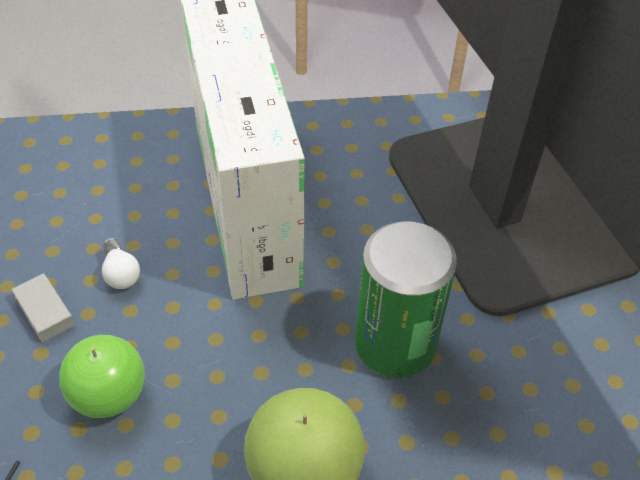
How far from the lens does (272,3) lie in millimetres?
2283

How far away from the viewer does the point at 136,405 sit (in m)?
0.650

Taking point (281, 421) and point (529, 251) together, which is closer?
point (281, 421)

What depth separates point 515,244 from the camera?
74.6 centimetres

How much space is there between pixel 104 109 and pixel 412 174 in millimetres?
1370

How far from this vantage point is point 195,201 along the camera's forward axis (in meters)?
0.784

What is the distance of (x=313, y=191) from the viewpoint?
795 mm

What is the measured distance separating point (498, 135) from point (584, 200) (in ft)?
0.432

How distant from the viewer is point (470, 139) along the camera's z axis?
0.829m

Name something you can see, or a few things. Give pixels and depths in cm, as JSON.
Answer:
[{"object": "can", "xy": [403, 298], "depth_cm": 58.1}, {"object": "box", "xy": [246, 146], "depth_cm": 60.7}]

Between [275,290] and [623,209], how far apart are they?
0.287 meters

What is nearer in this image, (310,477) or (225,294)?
(310,477)

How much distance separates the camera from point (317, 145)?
834 mm

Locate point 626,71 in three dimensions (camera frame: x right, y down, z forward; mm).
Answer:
(206, -113, 566)

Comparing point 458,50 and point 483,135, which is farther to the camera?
point 458,50

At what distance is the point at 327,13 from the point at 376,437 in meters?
1.791

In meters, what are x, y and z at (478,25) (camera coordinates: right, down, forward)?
(0.140, -0.190, 0.746)

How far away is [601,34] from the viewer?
581 millimetres
